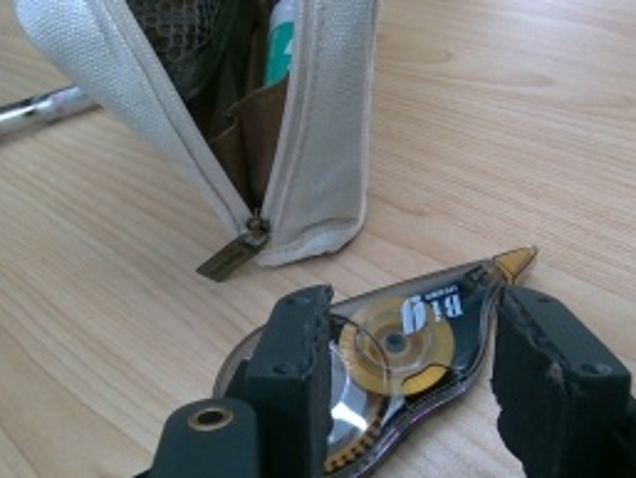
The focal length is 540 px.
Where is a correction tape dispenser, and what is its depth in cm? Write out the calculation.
Location: (409, 328)
Opposite edges: (364, 294), (454, 400)
Size in pixels = √((454 − 364)² + (400 − 294)²) = 139 px
Physical size ≈ 3.9 cm
Depth = focal length × physical size / size in pixels = 540 × 3.9 / 139 = 15.2 cm
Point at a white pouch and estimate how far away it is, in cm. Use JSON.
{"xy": [295, 221], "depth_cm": 16.7}
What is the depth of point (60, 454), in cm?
15.3
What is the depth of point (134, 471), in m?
0.147
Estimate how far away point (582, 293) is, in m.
0.163
